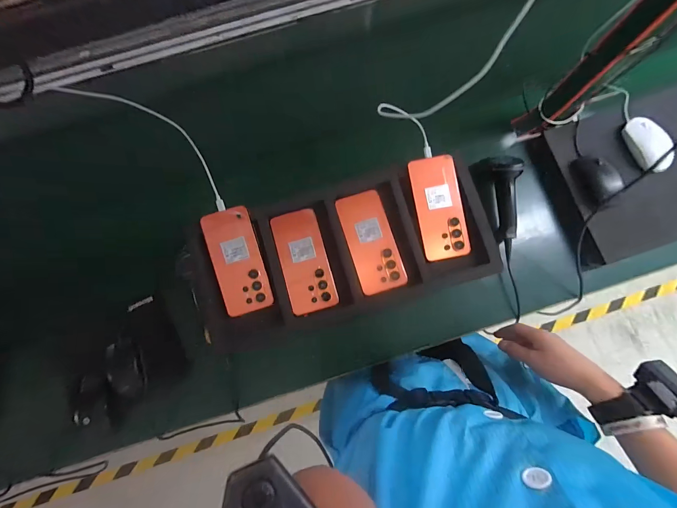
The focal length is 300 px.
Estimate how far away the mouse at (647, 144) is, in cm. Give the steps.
Edge pixels: (631, 118), (666, 170)
Actual size ≈ 11.9 cm
Size in the image = √((666 - 631)² + (170 - 118)²) = 63 px
Distance = focal length · actual size / size in the image = 300 · 11.9 / 63 = 56.7 cm
